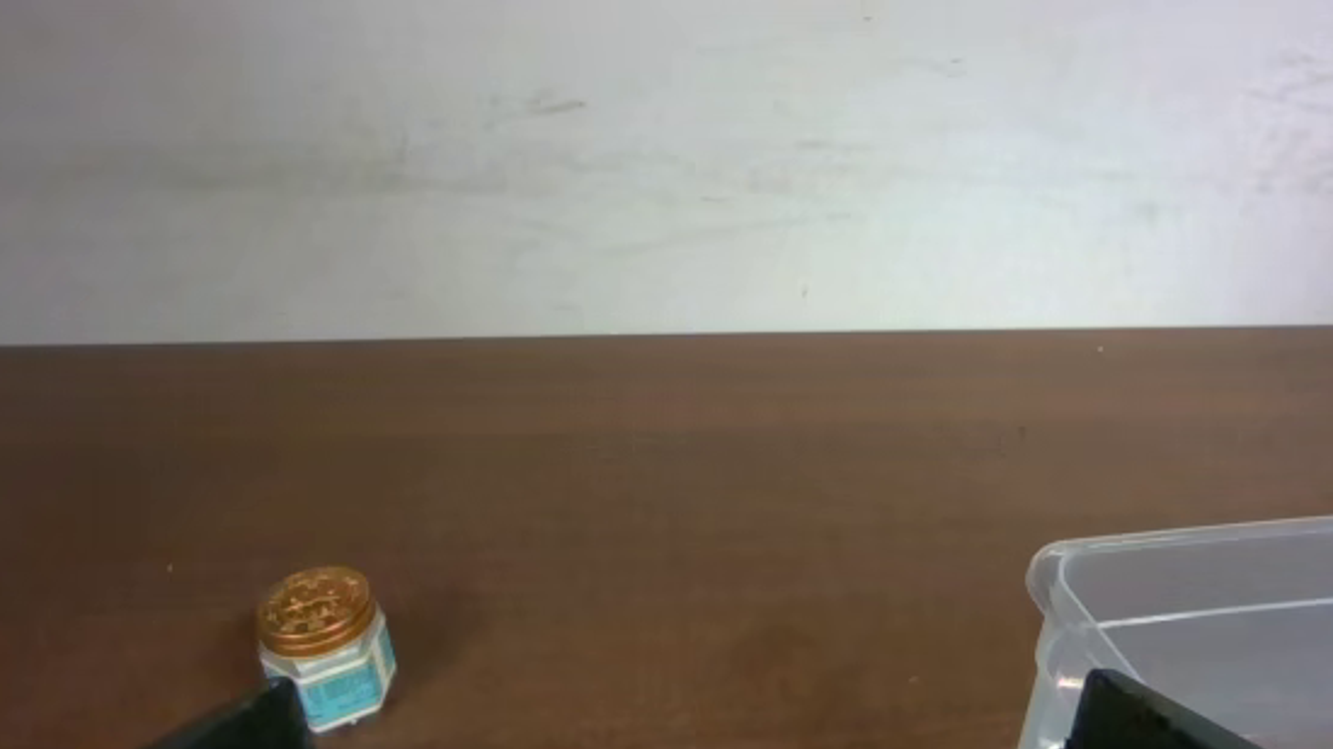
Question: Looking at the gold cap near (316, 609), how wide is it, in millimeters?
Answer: roughly 39 mm

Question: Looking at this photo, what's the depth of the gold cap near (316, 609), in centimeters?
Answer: 27.6 cm.

